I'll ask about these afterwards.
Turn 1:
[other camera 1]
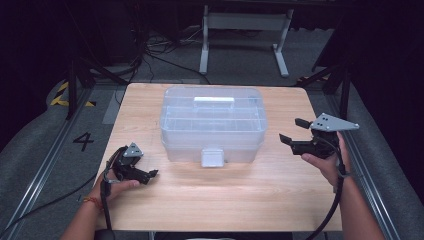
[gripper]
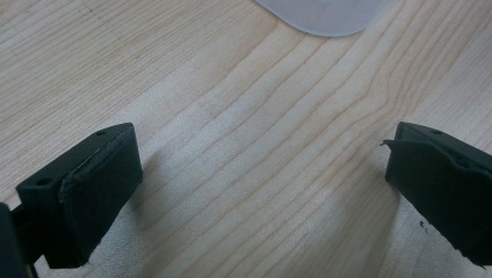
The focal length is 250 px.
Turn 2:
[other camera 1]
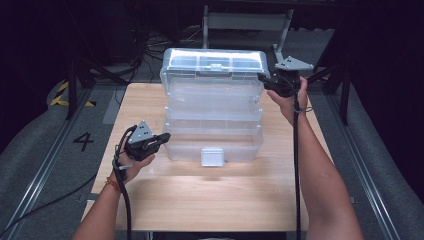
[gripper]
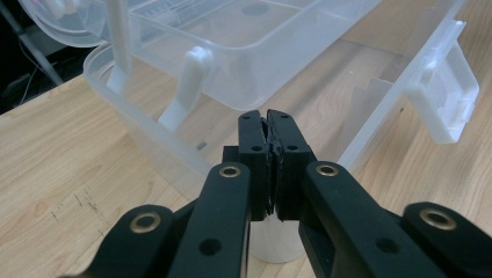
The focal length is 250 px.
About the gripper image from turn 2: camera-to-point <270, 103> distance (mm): 285
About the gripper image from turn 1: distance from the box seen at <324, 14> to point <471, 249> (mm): 113
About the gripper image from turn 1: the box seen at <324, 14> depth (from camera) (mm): 127
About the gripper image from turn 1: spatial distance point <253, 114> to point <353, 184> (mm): 48
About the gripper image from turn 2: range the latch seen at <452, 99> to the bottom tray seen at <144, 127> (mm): 207
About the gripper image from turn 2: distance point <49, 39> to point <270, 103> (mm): 1520
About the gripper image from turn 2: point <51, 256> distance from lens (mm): 190
